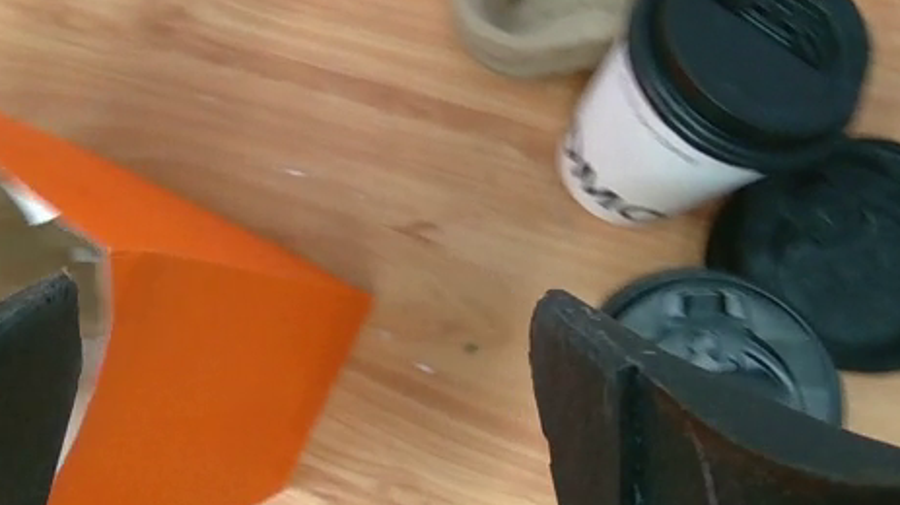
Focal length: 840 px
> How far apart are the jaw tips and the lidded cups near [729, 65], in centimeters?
20.8 cm
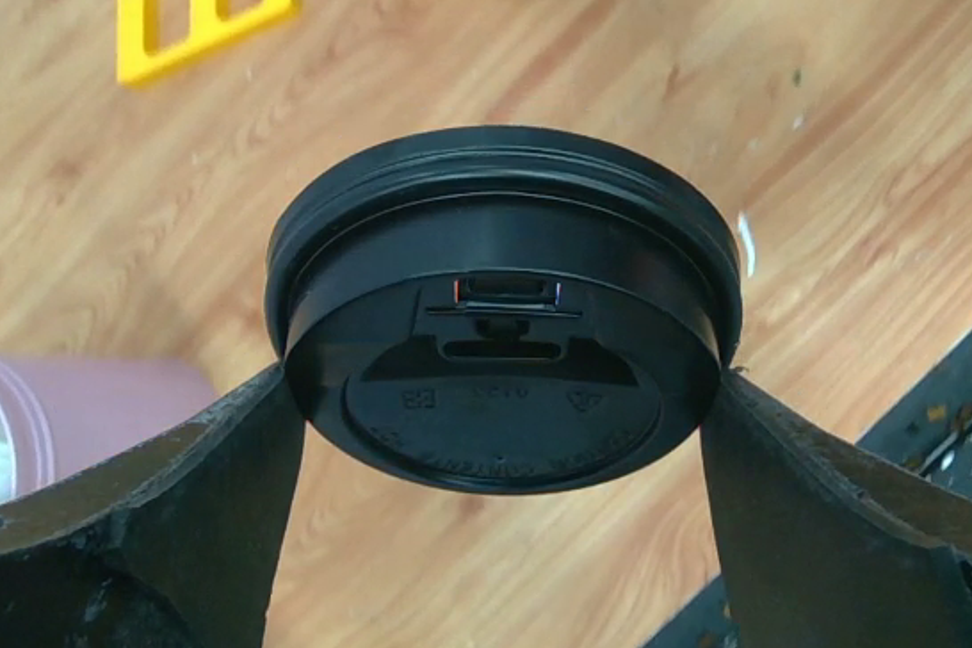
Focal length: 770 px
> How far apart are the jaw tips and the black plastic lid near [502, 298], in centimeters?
4.1 cm
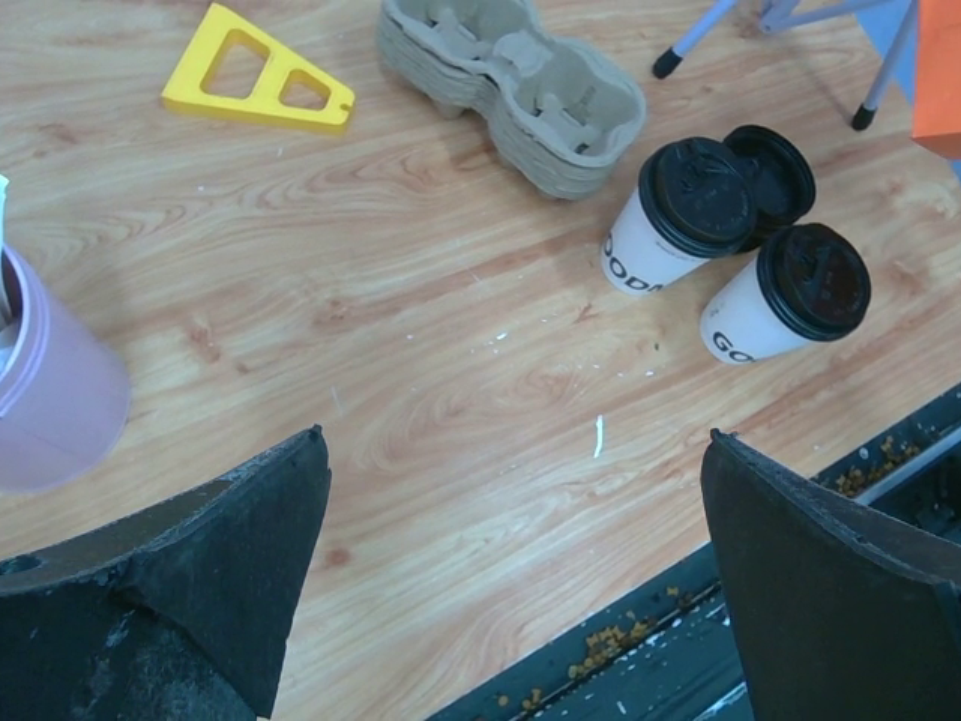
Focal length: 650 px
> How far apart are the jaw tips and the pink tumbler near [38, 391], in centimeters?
25.5 cm
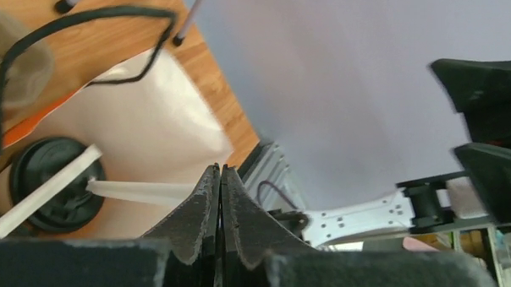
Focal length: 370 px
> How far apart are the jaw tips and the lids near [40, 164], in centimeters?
22.9 cm
